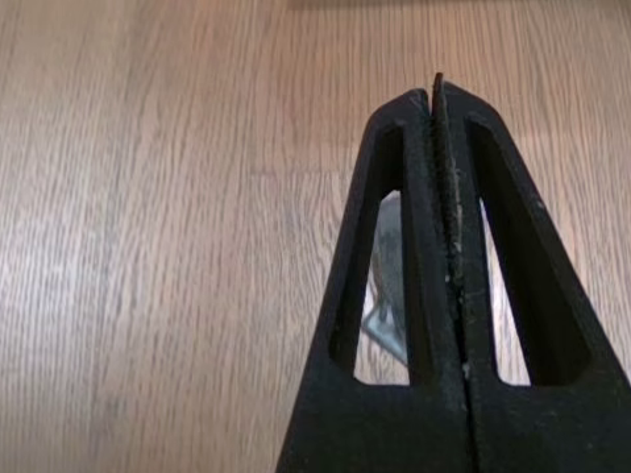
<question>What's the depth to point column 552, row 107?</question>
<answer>Depth: 787 millimetres.</answer>
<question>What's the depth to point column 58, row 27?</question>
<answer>Depth: 878 millimetres.</answer>
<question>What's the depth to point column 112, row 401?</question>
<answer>Depth: 737 millimetres.</answer>
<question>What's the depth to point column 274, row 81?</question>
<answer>Depth: 828 millimetres.</answer>
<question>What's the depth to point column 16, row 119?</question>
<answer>Depth: 844 millimetres.</answer>
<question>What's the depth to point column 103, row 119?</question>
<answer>Depth: 833 millimetres.</answer>
